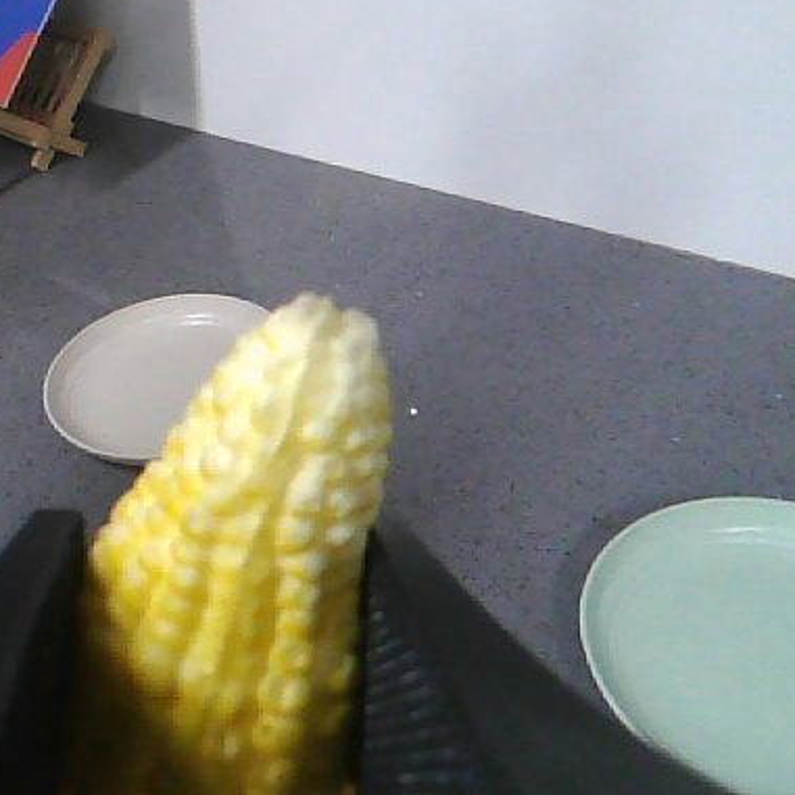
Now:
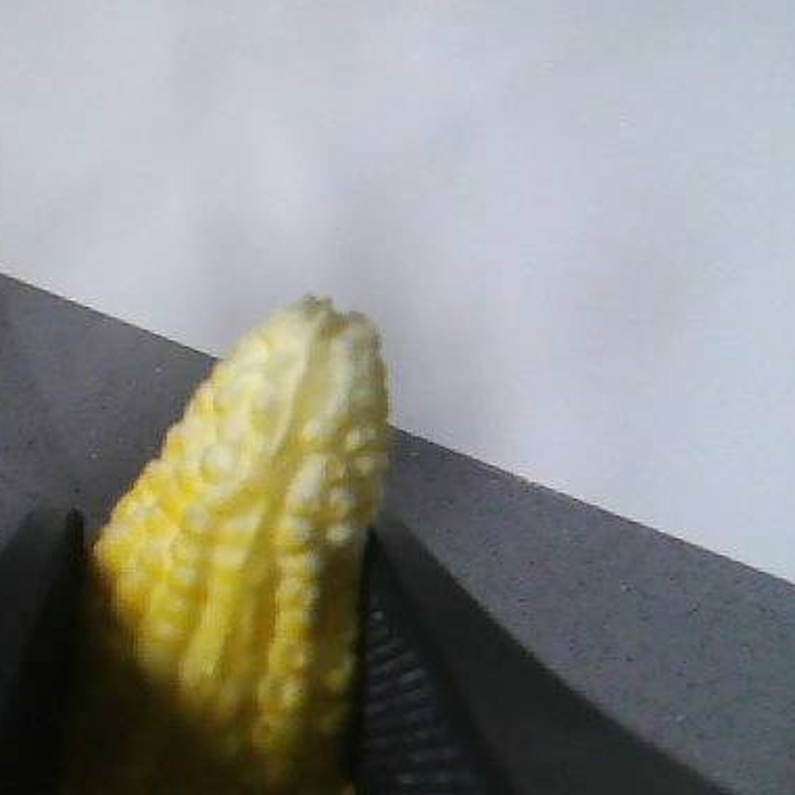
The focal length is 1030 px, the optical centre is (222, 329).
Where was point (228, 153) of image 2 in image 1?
[468, 3]
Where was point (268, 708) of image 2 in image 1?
on the gripper
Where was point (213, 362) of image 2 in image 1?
[423, 195]
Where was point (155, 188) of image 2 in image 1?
[389, 42]
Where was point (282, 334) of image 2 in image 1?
moved
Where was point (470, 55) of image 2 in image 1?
out of view
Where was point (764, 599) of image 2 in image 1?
out of view
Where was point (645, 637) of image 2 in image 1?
out of view
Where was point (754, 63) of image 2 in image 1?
out of view
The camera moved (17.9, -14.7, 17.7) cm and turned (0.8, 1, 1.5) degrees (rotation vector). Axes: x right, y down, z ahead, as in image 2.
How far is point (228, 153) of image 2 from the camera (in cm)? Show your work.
In image 1: (468, 3)
Lens distortion: small
With the camera's turn undone = (468, 3) rotated by (-0.8, -1, -1.5) degrees = (440, 14)
Shift in x = 440 − 228 = 212 px
Pixels from centre = 440 − 222 = 218 px
Depth = (focal length × move right − pixels from centre × move ahead) ÷ shift = (1030 × 17.9 − 218 × 17.7) ÷ 212 = (18437 − 3858.6) ÷ 212 = 14578.4 ÷ 212 = 68.8 cm
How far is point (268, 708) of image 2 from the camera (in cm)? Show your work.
In image 1: it moves with the camera, so can't triangulate
Depth by eye ≈ 7.7 cm
